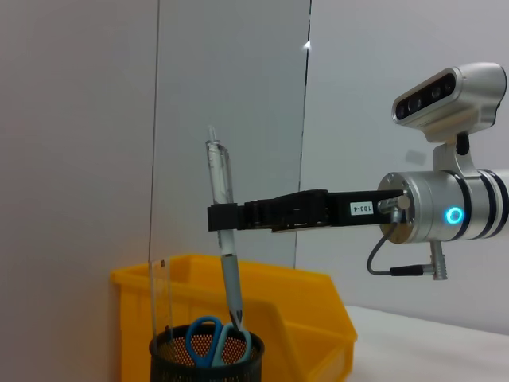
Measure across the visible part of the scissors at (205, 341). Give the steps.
Physical span: about 3.1 cm
Edges: (185, 337), (224, 345)
Apparent span = sqrt((224 - 185)^2 + (345 - 337)^2) = 40 px
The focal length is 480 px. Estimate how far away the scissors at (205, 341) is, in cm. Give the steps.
Distance from the camera = focal length * physical span / apparent span = 480 * 3.1 / 40 = 37.2 cm
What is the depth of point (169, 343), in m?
0.372
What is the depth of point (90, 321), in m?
0.472
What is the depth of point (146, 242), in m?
0.533
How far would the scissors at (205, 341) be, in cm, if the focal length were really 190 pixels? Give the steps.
Distance from the camera = focal length * physical span / apparent span = 190 * 3.1 / 40 = 14.7 cm
